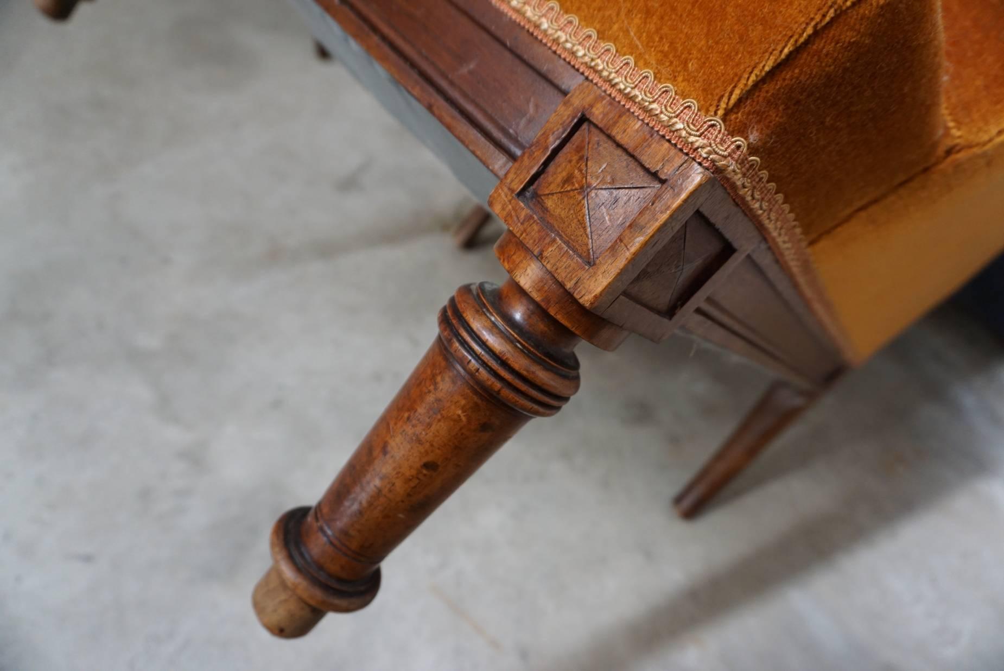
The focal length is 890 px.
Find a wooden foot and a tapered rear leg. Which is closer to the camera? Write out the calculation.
Wooden foot: at (421, 449), depth ≈ 41.0 cm
Tapered rear leg: at (744, 444), depth ≈ 89.7 cm
Depths: 41.0 < 89.7
Closer to the camera: wooden foot
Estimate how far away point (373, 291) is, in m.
1.05
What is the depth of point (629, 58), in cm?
37.0
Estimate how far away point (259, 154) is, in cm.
116.8
